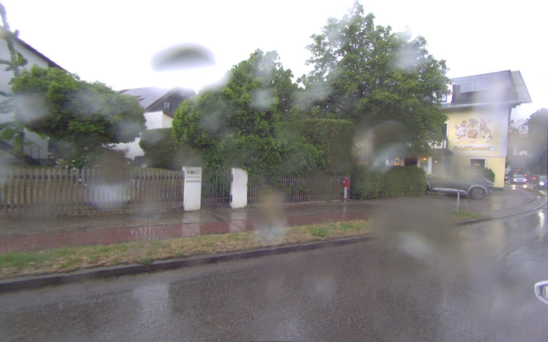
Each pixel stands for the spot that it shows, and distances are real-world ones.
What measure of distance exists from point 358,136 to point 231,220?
7.21 metres

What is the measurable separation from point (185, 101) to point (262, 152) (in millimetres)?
3110

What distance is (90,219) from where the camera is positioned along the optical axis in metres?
6.91

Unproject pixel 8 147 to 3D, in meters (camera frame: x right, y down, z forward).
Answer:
(-14.97, -1.40, 15.72)

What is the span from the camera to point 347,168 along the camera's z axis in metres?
12.5

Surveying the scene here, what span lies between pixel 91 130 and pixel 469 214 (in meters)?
13.7

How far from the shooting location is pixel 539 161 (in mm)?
70729

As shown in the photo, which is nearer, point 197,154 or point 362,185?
point 197,154

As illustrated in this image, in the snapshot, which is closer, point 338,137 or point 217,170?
point 217,170

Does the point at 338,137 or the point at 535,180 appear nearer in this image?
the point at 338,137

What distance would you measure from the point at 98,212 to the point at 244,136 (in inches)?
180

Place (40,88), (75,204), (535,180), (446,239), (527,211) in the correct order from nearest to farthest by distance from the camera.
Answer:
1. (75,204)
2. (40,88)
3. (527,211)
4. (446,239)
5. (535,180)

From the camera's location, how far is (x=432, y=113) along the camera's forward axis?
1402 centimetres

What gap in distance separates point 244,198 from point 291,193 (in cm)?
212

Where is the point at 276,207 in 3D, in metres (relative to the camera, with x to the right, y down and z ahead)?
(0.01, 1.17, 9.87)

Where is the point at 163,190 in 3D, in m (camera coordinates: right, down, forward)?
(-3.18, 0.46, 7.92)

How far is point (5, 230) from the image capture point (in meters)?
6.14

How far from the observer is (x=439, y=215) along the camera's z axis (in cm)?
1012

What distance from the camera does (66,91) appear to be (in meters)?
9.28

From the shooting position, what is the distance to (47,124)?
1043 cm

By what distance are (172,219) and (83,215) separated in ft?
6.89

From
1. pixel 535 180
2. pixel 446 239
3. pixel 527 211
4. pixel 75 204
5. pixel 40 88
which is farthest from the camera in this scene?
pixel 535 180

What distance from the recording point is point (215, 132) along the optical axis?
30.5ft
